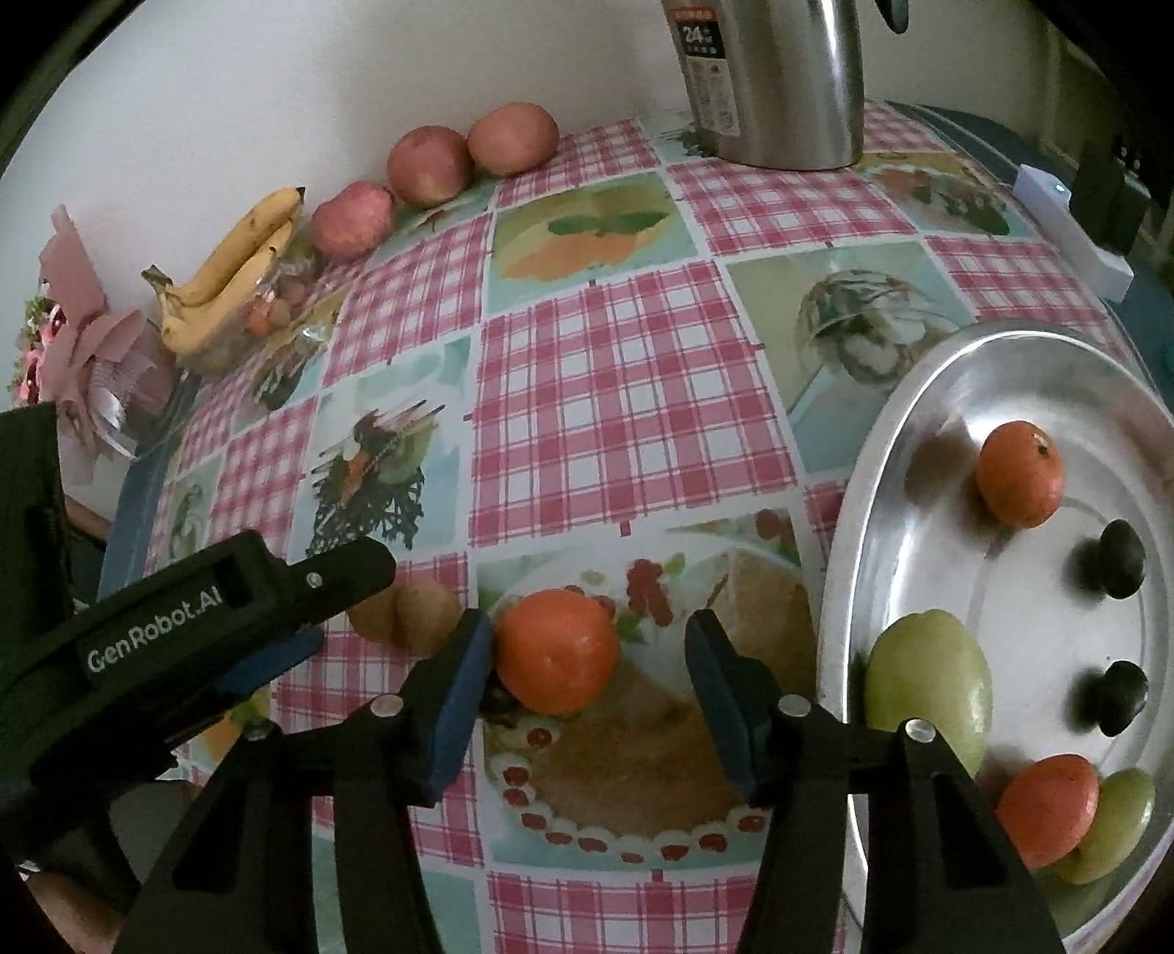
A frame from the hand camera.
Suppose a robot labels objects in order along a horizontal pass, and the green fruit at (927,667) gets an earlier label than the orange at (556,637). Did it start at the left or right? right
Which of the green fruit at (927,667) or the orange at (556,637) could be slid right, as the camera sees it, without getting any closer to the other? the green fruit
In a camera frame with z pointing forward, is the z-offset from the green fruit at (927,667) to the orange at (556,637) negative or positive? positive
